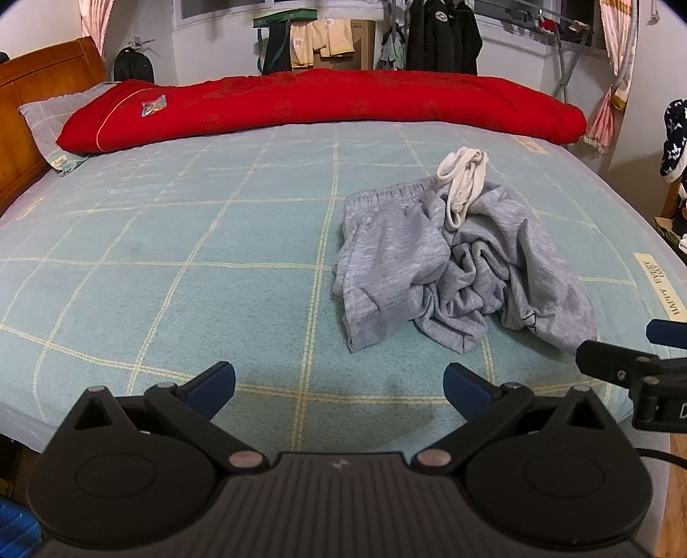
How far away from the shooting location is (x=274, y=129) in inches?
28.02

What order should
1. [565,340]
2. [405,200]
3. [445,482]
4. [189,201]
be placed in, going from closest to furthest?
[445,482]
[565,340]
[405,200]
[189,201]

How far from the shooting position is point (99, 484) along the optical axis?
4.4 centimetres

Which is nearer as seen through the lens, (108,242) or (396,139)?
(108,242)

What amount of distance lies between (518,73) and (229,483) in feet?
9.794

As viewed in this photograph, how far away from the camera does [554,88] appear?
5.805 feet

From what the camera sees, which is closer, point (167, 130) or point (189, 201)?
point (189, 201)

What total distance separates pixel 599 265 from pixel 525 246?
23.3cm

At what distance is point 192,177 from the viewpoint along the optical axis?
512 millimetres

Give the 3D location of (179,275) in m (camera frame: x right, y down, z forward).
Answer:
(-0.171, -0.013, 0.308)

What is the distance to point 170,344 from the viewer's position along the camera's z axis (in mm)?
242

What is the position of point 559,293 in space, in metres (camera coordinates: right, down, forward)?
(0.176, 0.004, 0.213)

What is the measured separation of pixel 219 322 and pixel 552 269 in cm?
28.1

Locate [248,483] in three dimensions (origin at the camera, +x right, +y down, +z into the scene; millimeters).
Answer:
(-19, 41, 56)

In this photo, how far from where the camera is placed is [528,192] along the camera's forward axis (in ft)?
1.542

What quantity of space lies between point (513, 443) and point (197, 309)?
0.272 meters

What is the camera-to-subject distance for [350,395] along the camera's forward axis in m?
0.213

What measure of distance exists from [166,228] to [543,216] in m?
0.551

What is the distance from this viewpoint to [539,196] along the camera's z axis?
465mm

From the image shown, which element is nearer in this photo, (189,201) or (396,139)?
(189,201)

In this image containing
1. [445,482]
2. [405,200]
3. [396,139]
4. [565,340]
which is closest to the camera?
[445,482]

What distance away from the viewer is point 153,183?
1.676ft

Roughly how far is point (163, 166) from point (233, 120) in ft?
0.799
